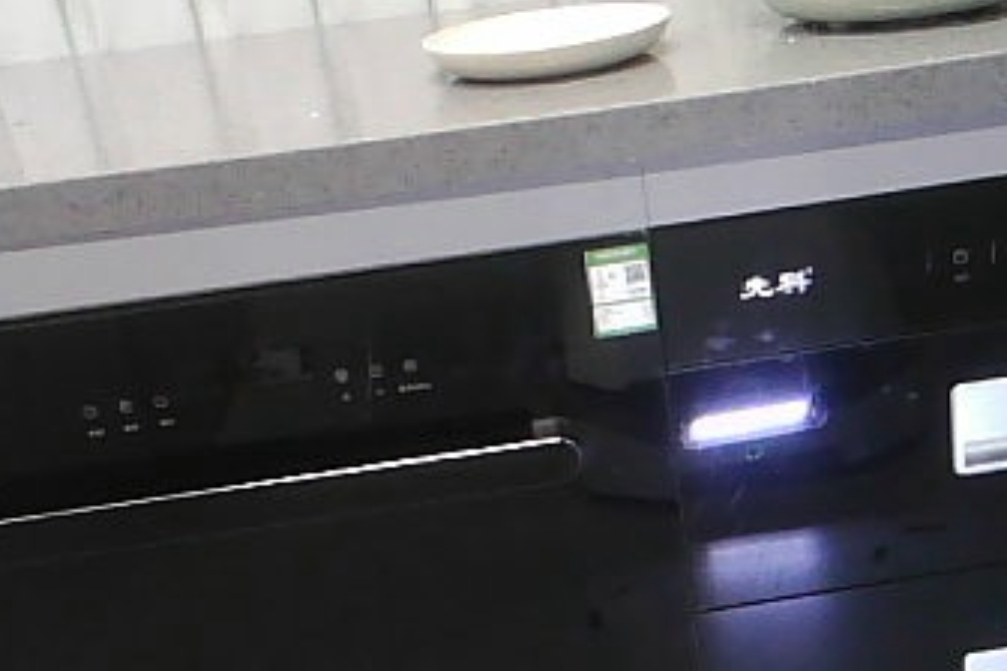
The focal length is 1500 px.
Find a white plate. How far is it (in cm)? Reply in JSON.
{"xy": [481, 46], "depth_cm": 119.0}
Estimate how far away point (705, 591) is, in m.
1.15
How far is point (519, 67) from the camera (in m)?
1.09
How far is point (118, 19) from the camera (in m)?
1.55
